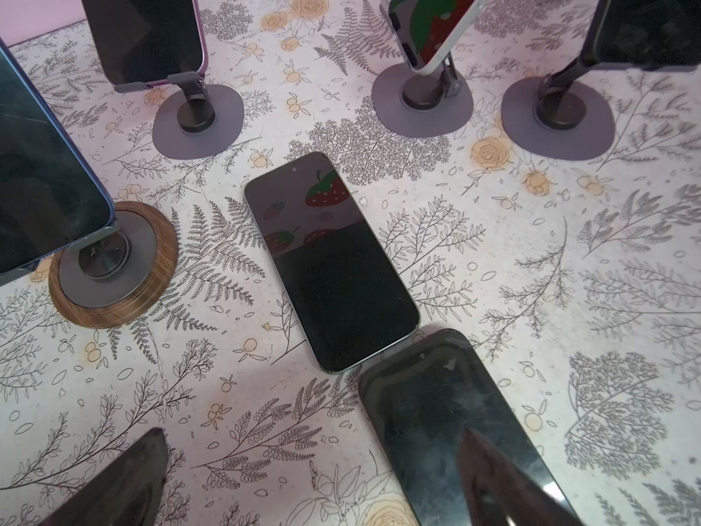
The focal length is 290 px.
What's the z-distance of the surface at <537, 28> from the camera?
About 12.1 inches from the camera.
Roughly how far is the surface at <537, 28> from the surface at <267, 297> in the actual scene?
Approximately 13.3 inches.
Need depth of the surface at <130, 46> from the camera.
7.0 inches from the camera.
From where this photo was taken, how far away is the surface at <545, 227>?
Approximately 8.9 inches.
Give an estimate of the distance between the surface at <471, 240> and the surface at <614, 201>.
4.2 inches or so.
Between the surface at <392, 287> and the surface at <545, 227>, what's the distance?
My estimate is 4.7 inches.
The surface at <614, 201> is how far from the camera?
9.3 inches, roughly.
